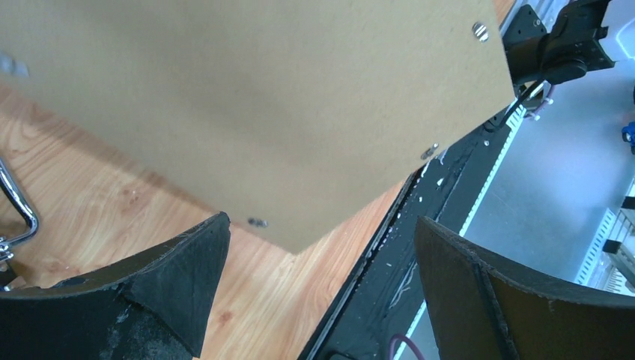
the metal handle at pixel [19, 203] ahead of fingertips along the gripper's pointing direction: 8.2 centimetres.
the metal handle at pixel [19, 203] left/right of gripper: Left.
